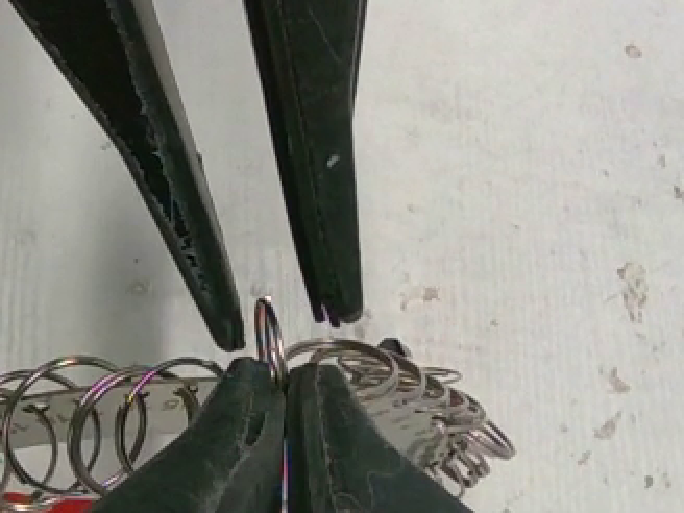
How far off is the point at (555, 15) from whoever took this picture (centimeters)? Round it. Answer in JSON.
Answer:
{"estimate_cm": 36}
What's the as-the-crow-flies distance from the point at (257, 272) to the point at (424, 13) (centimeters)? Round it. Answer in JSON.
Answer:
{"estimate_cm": 12}
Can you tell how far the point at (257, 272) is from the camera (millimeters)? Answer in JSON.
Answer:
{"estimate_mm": 286}
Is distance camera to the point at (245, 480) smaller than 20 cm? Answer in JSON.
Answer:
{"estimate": true}
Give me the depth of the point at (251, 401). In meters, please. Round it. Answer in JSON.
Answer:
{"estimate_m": 0.12}
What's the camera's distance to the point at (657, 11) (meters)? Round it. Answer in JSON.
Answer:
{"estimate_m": 0.37}
